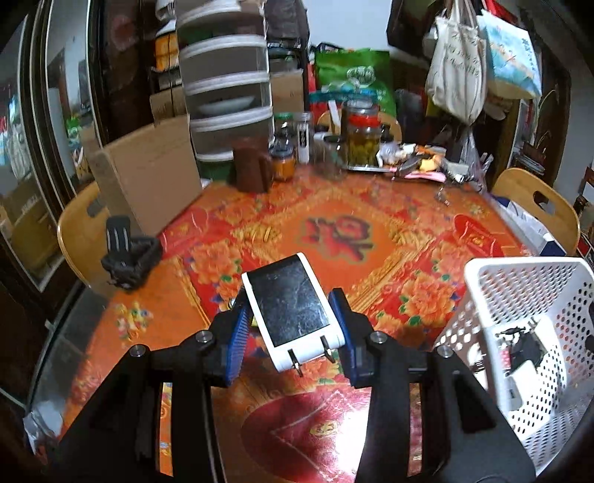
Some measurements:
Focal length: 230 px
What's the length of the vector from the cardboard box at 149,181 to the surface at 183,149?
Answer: About 12.2 centimeters
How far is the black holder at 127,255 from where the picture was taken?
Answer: About 30.4 centimeters
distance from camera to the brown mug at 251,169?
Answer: About 51.9 centimeters
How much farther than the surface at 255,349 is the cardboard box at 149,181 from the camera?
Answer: About 13.7 centimeters
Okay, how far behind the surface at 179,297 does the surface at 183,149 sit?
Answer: About 15.1 centimeters
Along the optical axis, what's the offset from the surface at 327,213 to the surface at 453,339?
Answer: About -30.8 centimeters
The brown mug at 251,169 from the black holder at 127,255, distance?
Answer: About 33.6 centimeters
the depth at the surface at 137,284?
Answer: About 32.4 centimeters
